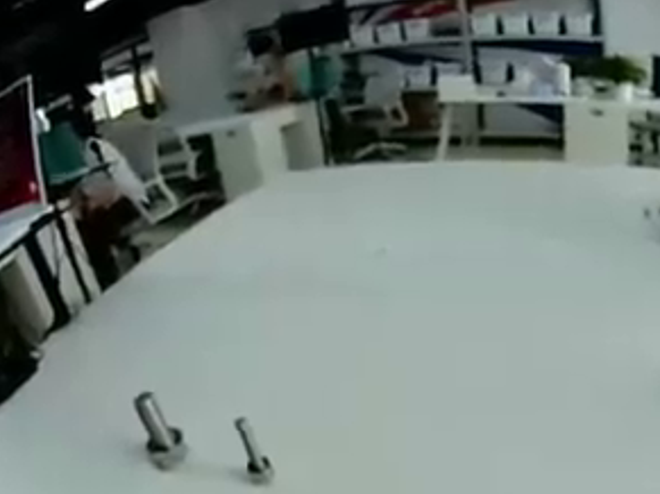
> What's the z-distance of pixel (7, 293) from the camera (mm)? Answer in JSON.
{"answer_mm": 2043}
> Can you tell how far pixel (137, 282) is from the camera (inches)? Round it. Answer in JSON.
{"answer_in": 31}
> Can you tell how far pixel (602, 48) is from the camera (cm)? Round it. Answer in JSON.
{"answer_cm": 432}
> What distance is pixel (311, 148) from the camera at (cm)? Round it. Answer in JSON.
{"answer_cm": 420}
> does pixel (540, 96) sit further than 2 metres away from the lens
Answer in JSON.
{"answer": true}
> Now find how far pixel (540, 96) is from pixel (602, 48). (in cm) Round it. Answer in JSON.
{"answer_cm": 253}
